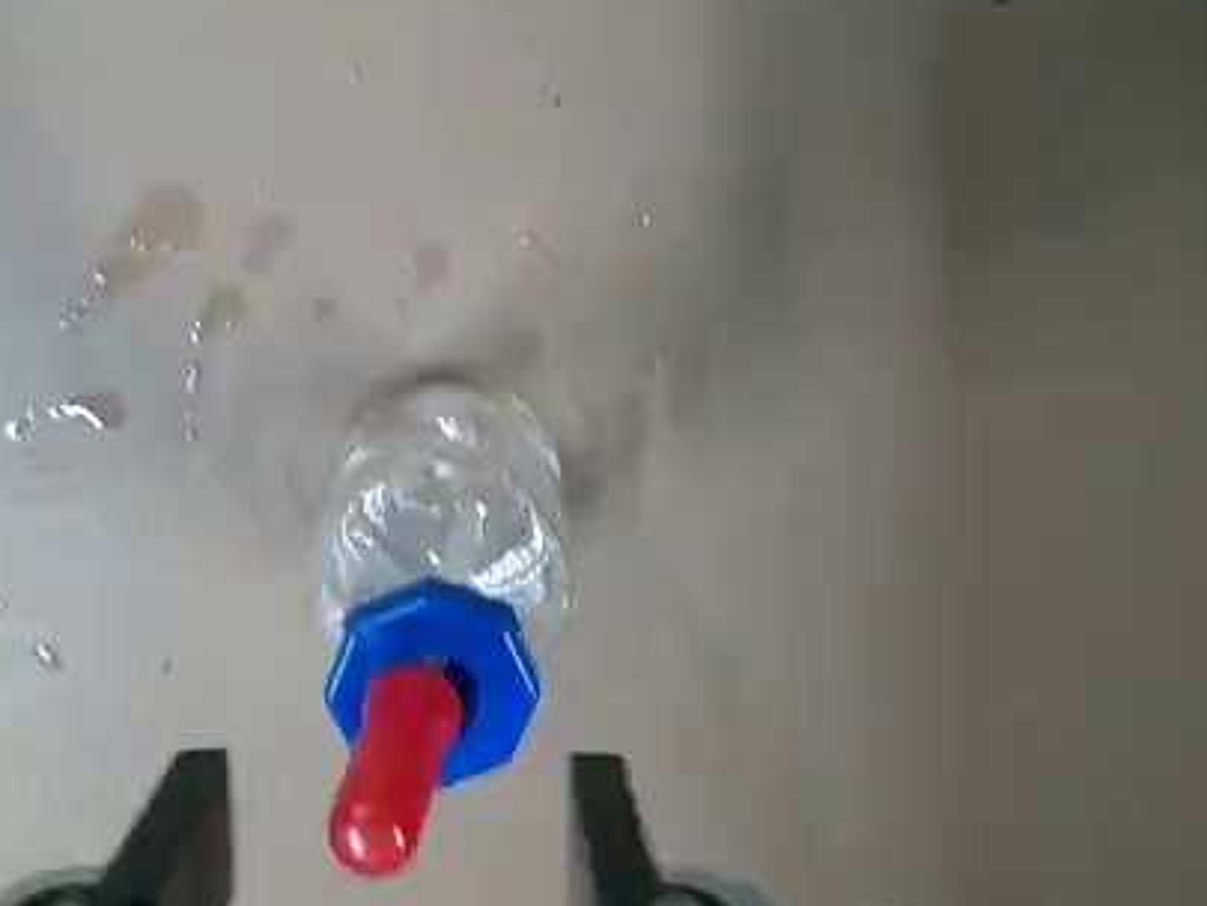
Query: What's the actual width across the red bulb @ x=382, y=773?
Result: ~1.4 cm
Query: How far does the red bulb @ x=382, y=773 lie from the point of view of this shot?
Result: ~16.4 cm
